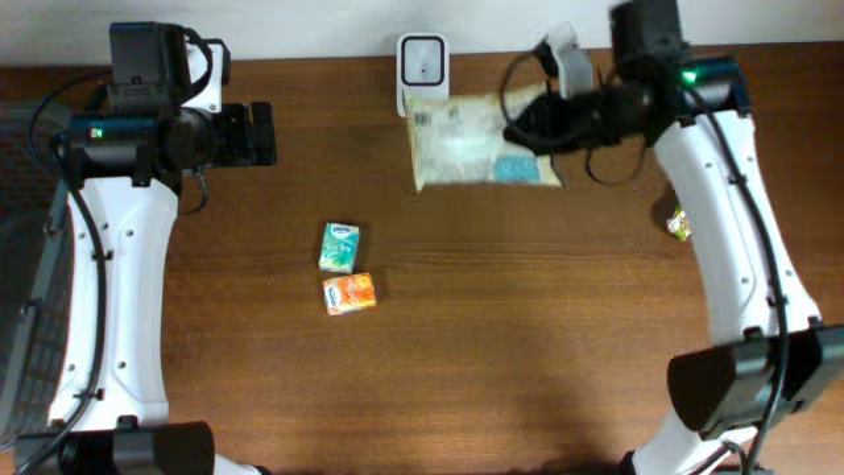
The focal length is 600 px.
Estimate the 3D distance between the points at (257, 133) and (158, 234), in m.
0.218
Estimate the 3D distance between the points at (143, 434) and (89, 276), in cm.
11.7
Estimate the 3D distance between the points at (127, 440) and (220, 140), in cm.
31.7
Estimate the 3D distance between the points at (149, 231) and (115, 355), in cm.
9.1
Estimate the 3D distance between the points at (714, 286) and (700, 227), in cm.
4.8
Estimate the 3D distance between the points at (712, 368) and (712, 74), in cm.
23.6
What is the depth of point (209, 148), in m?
0.578
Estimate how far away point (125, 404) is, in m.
0.397
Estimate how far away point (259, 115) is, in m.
0.646
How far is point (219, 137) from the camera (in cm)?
60.4
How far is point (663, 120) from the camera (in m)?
0.488
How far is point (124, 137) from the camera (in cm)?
44.5
